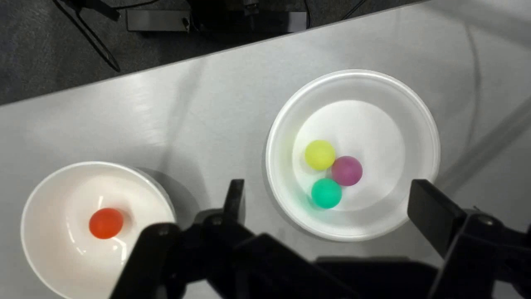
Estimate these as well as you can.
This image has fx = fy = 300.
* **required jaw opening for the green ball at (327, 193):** 4 cm.
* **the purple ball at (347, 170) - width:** 4 cm.
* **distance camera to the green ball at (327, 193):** 38 cm.
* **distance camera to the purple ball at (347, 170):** 38 cm.
